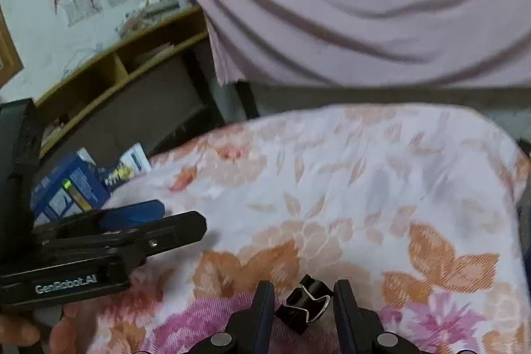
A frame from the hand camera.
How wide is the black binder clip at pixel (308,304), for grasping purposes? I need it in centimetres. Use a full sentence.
The real width of the black binder clip at pixel (308,304) is roughly 1.8 cm.

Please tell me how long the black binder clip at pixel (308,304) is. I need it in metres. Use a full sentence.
The object referred to as the black binder clip at pixel (308,304) is roughly 0.026 m long.

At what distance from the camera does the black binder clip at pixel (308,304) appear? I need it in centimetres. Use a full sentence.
The black binder clip at pixel (308,304) has a depth from the camera of 11.7 cm.

